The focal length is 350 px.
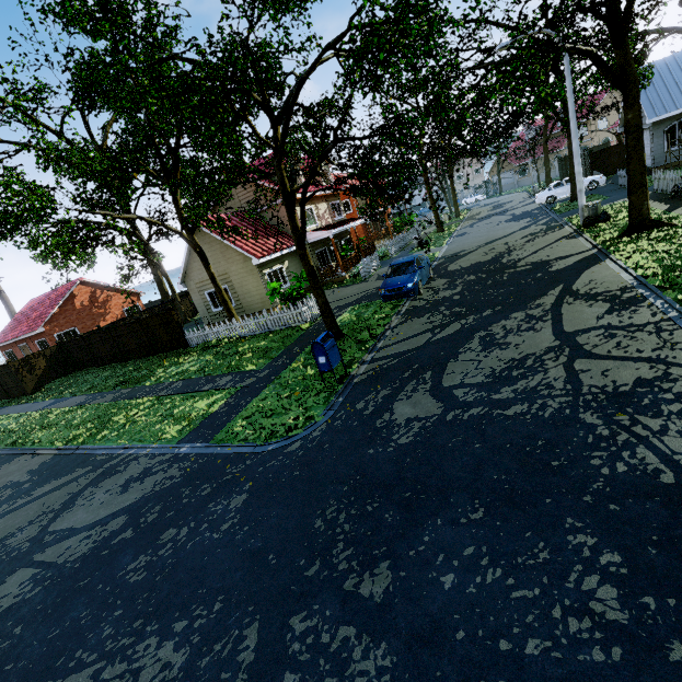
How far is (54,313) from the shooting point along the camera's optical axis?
1245 inches

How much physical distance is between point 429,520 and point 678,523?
248 centimetres

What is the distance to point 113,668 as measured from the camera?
399cm

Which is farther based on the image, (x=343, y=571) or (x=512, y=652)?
(x=343, y=571)

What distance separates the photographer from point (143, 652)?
405 cm

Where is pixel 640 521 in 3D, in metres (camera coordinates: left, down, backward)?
(-3.11, 1.88, -3.67)

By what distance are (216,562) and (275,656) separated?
1784 millimetres

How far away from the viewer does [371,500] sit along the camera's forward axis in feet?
16.8

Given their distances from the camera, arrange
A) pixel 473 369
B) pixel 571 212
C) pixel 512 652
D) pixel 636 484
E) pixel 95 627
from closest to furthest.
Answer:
pixel 512 652 → pixel 636 484 → pixel 95 627 → pixel 473 369 → pixel 571 212

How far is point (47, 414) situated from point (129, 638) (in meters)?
16.5

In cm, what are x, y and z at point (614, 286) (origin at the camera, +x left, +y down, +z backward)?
(-729, -146, -943)

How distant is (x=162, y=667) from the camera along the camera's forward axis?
383 cm

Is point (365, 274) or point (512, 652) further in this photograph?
point (365, 274)

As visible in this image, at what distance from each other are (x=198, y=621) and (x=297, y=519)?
5.39 ft

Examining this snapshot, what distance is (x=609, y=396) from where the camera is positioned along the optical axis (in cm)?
555

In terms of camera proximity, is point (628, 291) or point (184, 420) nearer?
point (628, 291)

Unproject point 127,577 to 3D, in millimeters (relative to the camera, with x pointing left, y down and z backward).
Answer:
(3223, 3566, -5237)

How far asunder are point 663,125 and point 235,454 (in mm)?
31042

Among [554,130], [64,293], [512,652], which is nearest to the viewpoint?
[512,652]

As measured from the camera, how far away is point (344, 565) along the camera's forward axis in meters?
4.28

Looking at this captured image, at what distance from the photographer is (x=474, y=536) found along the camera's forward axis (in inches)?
161

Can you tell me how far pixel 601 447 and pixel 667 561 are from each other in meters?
1.62

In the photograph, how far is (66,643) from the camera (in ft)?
14.8
